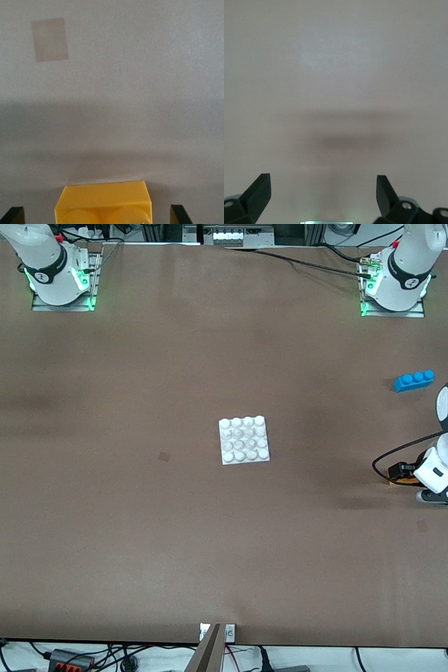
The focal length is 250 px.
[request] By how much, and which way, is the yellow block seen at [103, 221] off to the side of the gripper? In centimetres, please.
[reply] Right 0.4 centimeters
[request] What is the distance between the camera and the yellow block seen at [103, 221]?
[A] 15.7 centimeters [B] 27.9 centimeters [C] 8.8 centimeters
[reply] [A] 15.7 centimeters
